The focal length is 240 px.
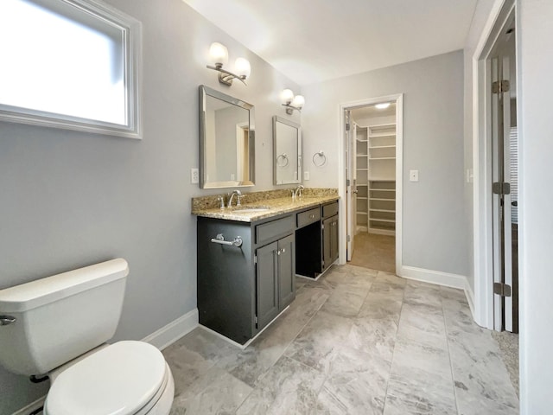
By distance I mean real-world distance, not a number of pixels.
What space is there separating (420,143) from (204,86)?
2.20 metres

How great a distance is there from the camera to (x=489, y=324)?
5.75ft

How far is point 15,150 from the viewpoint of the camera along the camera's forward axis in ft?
3.33

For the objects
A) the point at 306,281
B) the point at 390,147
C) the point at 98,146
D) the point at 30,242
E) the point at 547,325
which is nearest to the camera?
the point at 547,325

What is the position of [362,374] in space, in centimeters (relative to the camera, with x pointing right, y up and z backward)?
(48, -93, -135)

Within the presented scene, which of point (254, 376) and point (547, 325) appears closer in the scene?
point (547, 325)

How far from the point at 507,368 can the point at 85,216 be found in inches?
95.3

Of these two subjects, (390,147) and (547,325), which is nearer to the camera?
(547,325)

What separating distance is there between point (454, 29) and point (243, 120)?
1.92 metres

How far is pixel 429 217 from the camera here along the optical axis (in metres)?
2.58

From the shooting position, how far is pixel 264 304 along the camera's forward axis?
168 cm

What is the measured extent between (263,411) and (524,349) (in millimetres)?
1128

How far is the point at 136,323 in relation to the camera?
1.47 meters

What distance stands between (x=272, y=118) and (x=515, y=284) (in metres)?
2.54

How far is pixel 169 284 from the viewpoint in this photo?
5.39ft

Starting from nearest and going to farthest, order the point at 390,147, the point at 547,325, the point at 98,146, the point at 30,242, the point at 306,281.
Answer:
the point at 547,325
the point at 30,242
the point at 98,146
the point at 306,281
the point at 390,147

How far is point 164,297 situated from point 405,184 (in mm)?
2553

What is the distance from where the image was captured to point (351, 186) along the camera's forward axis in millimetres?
3283

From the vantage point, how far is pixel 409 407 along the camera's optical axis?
1.15 metres

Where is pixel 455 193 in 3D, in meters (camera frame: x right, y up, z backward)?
(1.78, 0.14, -2.43)

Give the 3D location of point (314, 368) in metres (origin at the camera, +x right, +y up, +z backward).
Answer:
(0.22, -0.93, -1.40)

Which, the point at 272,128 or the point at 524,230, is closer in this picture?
the point at 524,230

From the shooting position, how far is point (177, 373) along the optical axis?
1.38 meters
